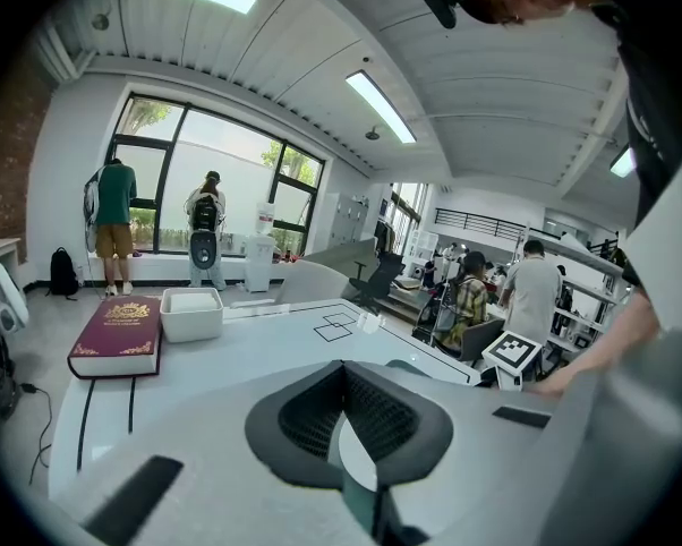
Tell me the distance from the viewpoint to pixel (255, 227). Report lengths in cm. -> 224.0 centimeters
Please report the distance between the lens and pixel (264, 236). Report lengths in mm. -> 2285 millimeters
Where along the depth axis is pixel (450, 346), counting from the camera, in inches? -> 46.3 inches
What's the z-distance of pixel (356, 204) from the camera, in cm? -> 326.6 centimeters
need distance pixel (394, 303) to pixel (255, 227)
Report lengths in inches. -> 104.9 inches
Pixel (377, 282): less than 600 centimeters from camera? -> yes
